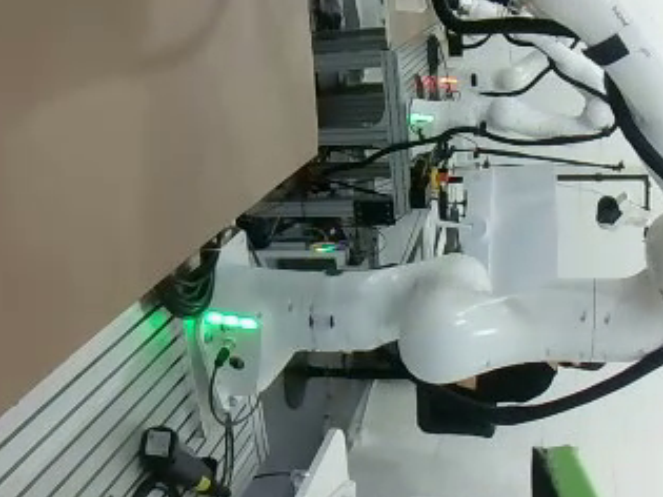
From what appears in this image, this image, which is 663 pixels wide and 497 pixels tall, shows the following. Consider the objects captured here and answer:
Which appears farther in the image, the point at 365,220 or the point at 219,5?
the point at 365,220

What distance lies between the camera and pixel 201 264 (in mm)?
1014

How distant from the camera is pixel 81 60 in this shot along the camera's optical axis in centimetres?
55.2

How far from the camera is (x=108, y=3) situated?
582 millimetres

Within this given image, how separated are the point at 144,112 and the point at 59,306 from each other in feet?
0.660

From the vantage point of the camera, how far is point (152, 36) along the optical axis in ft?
2.157

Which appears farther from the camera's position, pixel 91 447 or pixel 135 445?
pixel 135 445

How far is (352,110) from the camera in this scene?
2.948 metres

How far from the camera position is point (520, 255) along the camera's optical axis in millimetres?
3434

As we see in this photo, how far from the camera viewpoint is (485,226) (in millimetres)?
3410

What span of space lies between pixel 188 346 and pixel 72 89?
0.550m

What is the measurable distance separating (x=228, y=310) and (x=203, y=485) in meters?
0.250

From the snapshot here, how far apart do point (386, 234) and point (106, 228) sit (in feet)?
8.579

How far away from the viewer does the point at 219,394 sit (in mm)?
1082

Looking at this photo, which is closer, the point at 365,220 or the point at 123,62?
the point at 123,62

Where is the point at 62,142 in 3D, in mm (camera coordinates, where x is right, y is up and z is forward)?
(-197, 78, 533)

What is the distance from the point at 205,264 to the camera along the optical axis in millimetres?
1021

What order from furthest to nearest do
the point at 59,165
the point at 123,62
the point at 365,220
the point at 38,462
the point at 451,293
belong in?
the point at 365,220 → the point at 451,293 → the point at 38,462 → the point at 123,62 → the point at 59,165

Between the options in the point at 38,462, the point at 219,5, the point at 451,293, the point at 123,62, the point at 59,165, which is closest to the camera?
the point at 59,165

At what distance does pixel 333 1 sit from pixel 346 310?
314.9 cm

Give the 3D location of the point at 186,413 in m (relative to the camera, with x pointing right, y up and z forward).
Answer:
(-0.201, -0.230, 1.032)

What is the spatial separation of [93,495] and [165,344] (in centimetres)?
23.7

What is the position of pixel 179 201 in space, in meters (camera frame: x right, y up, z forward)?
(-0.145, 0.046, 0.721)
